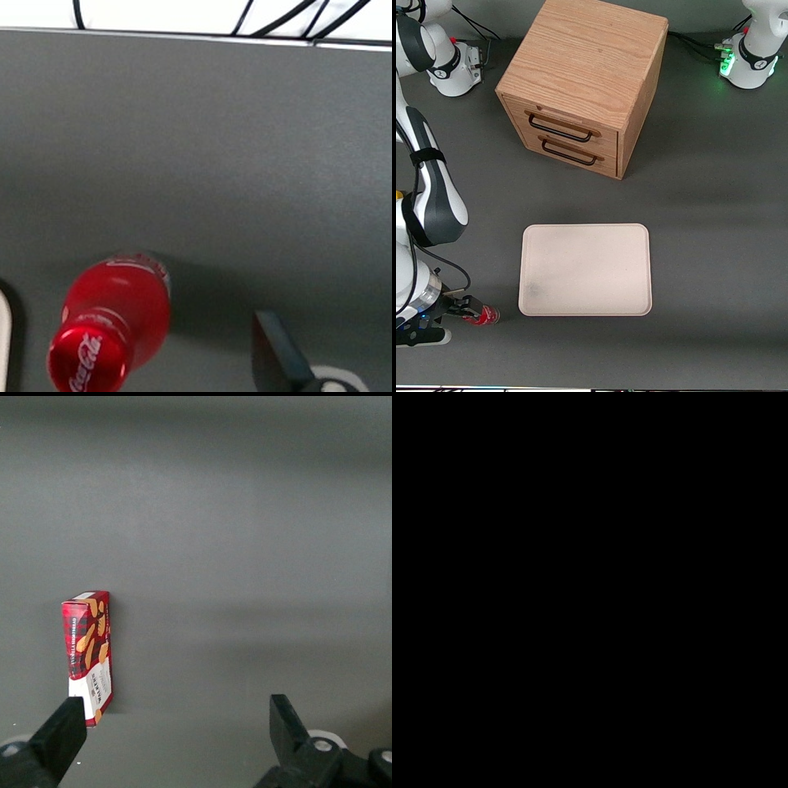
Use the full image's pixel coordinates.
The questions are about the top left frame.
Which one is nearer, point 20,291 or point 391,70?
point 20,291

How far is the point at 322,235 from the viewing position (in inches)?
13.73

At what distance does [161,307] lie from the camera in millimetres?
239

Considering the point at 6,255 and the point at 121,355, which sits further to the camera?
the point at 6,255

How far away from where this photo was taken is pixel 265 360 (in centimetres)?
12.7

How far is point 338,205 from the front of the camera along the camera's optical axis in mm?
351

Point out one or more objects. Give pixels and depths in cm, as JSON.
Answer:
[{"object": "bottle", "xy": [107, 330], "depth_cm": 16.2}]

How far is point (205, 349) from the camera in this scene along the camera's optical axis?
33.9 cm

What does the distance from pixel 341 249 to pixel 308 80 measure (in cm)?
12.1

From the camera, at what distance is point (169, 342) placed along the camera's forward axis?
1.108ft

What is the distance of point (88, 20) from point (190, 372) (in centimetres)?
26.7

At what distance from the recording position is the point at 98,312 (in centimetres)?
17.0

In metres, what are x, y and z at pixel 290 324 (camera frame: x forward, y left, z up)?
(0.344, -0.062, -0.087)

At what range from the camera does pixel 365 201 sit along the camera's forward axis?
1.155ft

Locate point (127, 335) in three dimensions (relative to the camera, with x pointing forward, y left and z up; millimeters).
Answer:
(170, 24, -48)

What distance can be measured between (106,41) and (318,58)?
0.511 feet

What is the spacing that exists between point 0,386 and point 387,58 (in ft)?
1.176
